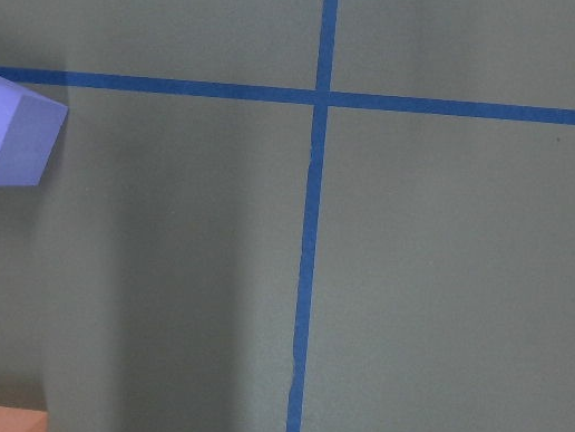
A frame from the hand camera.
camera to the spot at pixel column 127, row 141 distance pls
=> 36.2 cm
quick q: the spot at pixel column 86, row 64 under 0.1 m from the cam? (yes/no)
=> no
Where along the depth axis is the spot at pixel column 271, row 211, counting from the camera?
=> 36.2 cm
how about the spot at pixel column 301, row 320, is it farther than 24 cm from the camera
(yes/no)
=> yes
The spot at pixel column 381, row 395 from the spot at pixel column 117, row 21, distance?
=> 32.2 cm
